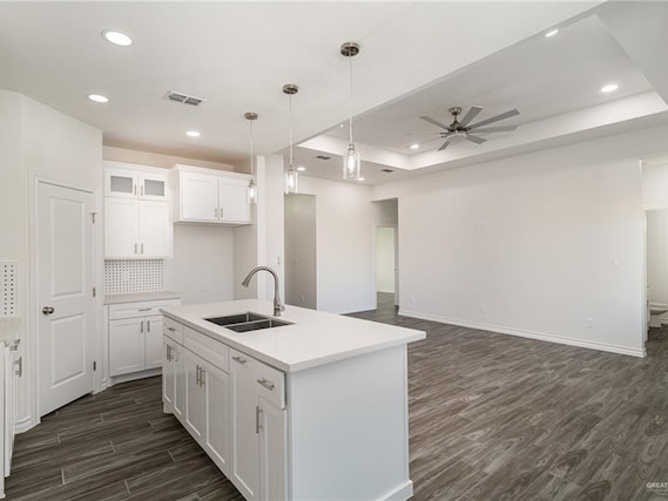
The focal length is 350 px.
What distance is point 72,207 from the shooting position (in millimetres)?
3510

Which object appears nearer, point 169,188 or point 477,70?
point 477,70

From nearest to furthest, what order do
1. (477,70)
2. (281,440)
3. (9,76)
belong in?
1. (281,440)
2. (9,76)
3. (477,70)

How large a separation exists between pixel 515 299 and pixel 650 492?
391cm

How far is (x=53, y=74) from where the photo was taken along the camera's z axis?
269 cm

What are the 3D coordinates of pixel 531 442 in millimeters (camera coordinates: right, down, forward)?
(1478, 1443, 2599)

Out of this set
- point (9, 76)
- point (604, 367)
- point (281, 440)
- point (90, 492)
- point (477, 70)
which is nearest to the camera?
point (281, 440)

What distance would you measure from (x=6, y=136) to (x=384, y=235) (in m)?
9.47

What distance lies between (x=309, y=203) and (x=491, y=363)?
15.6ft

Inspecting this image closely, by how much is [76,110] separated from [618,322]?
6.85m

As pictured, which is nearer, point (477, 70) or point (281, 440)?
point (281, 440)

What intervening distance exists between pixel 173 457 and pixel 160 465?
0.11 m

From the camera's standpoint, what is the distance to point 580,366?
13.8 feet

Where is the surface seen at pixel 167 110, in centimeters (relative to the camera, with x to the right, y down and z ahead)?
(-162, -136, 343)

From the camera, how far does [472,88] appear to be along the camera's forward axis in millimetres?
3867

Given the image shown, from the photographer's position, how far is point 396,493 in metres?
1.97

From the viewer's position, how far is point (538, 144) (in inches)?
202

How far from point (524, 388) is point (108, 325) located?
4495mm

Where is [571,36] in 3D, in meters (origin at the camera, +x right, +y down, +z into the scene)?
(1.99, -1.79, 2.90)

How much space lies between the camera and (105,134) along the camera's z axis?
4072 millimetres

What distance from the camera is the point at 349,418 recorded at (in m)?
1.79

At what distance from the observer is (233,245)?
5.51 m
